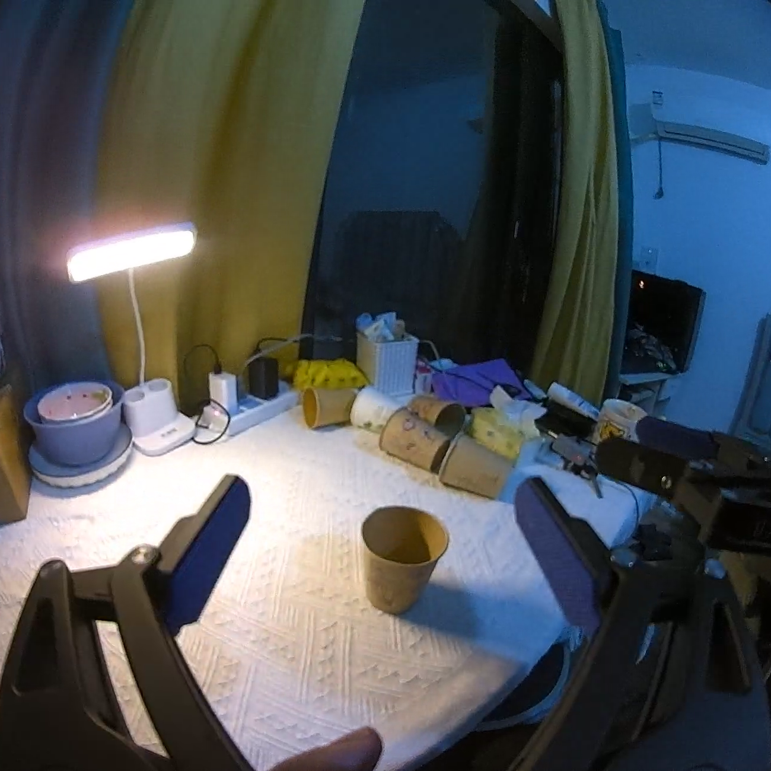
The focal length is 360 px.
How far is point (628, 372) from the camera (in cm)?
118.0
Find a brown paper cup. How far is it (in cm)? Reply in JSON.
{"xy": [403, 542], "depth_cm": 31.3}
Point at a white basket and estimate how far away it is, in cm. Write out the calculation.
Pixel: (386, 365)
Endpoints: (357, 364), (415, 365)
Apparent size = √((415 − 357)² + (365 − 364)²) = 58 px
True size ≈ 11.9 cm
Distance = focal length × true size ÷ apparent size = 360 × 11.9 ÷ 58 = 73.9 cm
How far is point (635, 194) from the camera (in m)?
1.584
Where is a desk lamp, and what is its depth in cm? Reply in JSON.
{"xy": [152, 416], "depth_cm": 47.7}
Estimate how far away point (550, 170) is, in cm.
104.4
